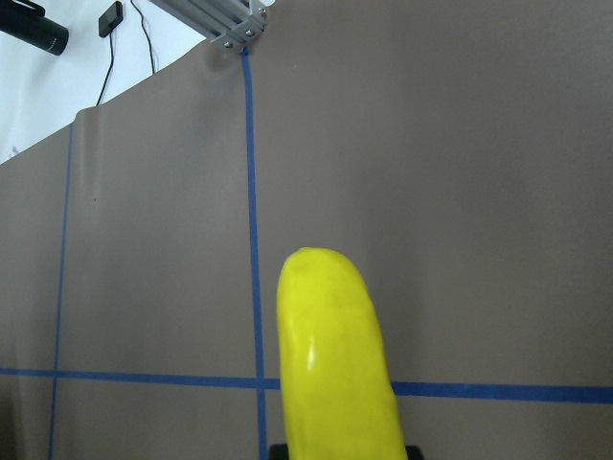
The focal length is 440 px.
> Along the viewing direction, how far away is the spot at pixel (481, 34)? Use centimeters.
The camera is 35.1 cm from the spot at pixel (481, 34).
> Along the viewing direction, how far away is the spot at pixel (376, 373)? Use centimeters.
The camera is 13.9 cm from the spot at pixel (376, 373).
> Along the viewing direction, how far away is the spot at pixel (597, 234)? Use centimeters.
The camera is 28.9 cm from the spot at pixel (597, 234).
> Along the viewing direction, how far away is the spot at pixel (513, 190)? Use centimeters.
The camera is 32.3 cm from the spot at pixel (513, 190).
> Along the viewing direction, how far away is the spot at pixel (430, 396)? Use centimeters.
The camera is 34.0 cm from the spot at pixel (430, 396).
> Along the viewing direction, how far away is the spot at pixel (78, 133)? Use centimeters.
The camera is 73.7 cm from the spot at pixel (78, 133).
